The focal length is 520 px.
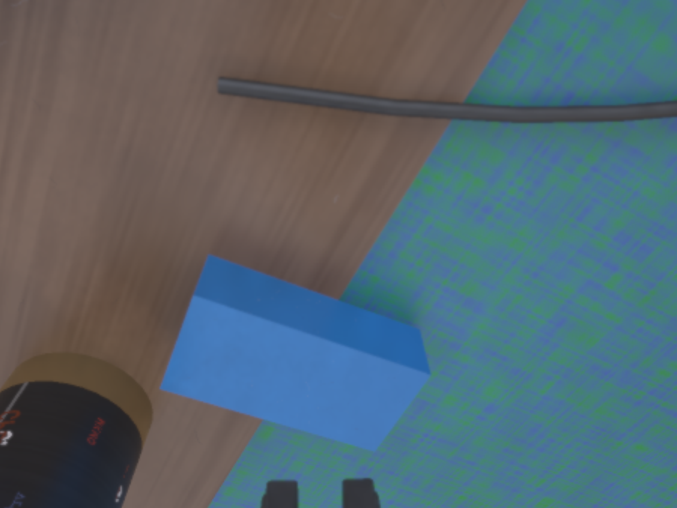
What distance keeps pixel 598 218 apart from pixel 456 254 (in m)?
0.045

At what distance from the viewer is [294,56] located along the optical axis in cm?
13.8

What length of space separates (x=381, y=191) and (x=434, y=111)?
0.092ft

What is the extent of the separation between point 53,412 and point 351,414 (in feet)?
0.317

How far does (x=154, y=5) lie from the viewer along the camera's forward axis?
0.430ft

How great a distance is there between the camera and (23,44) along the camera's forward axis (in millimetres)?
135

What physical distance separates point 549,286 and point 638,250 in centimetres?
2.9

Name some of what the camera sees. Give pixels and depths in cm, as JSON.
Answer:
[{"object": "block", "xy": [295, 356], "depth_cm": 15.9}]

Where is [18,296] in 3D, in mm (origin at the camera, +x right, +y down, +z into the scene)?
(-109, 15, 173)

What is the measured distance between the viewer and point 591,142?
0.154m

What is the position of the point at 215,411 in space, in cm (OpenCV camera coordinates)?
(-4.9, 6.3, 20.3)

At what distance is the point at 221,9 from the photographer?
13.2 cm

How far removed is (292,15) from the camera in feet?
0.437

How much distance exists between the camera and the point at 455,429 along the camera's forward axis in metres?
0.214

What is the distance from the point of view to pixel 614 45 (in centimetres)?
14.1
